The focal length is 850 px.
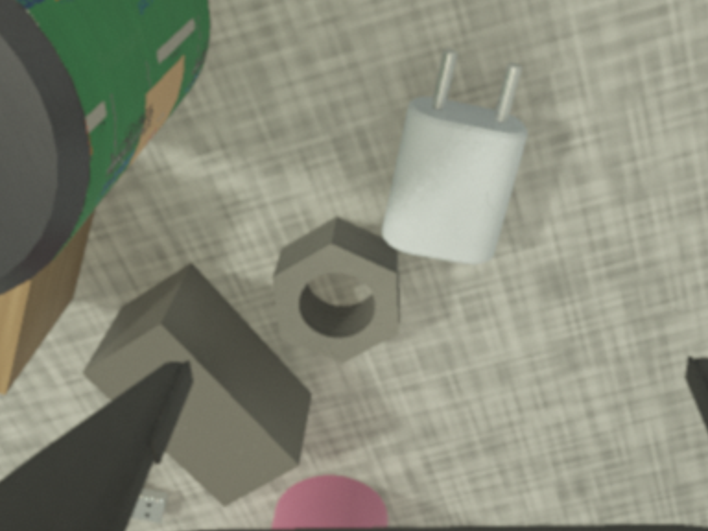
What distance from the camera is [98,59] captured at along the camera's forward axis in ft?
0.543

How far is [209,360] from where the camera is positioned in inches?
10.57

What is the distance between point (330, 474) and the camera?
0.332 meters

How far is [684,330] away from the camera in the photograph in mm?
291

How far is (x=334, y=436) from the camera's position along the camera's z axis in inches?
12.71

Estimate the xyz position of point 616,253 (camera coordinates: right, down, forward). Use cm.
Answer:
(8.9, -0.4, 27.9)

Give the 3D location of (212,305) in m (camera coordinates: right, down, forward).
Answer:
(-0.046, 0.013, 0.288)

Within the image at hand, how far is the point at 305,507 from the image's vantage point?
31.8 cm

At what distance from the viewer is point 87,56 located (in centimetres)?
16.2

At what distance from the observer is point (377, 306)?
27.1 centimetres

